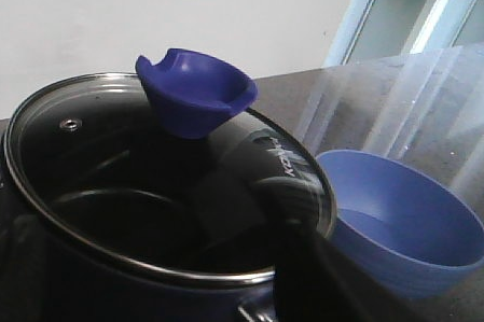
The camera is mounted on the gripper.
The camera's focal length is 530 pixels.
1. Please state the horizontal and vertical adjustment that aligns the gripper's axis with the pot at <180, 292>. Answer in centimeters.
Right: 0.7 cm, down: 6.6 cm
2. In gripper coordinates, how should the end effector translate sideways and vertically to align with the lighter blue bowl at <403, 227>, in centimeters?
Right: 22.5 cm, down: 20.9 cm
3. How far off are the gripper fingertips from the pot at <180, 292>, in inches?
~3.7 in
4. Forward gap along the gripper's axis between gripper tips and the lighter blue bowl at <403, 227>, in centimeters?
~32.4 cm
